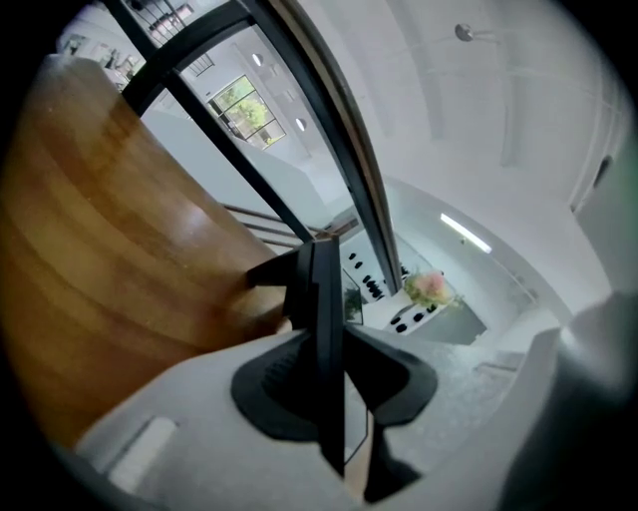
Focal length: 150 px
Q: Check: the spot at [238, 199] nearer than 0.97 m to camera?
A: No
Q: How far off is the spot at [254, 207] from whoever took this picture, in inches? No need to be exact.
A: 64 in
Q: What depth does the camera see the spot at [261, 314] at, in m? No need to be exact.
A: 0.16 m
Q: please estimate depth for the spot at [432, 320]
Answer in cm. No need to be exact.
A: 263 cm
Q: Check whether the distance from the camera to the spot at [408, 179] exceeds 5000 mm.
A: No
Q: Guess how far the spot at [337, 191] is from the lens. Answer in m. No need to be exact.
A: 3.31 m
